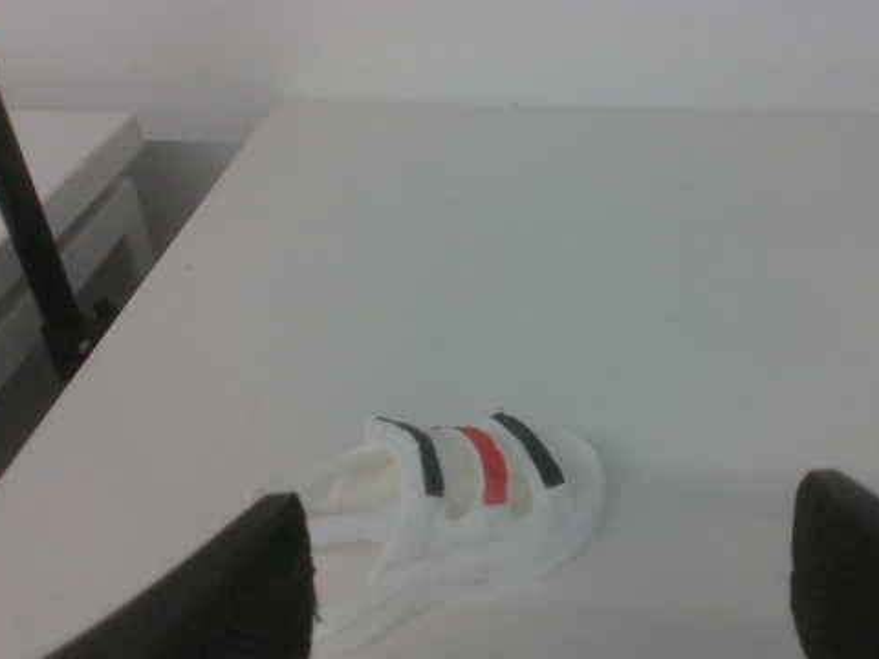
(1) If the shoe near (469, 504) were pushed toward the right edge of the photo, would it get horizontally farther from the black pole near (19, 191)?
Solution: yes
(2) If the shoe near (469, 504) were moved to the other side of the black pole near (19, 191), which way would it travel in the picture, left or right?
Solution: left
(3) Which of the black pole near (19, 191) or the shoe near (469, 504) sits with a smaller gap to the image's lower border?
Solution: the shoe
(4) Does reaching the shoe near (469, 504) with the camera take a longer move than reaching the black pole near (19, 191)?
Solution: no
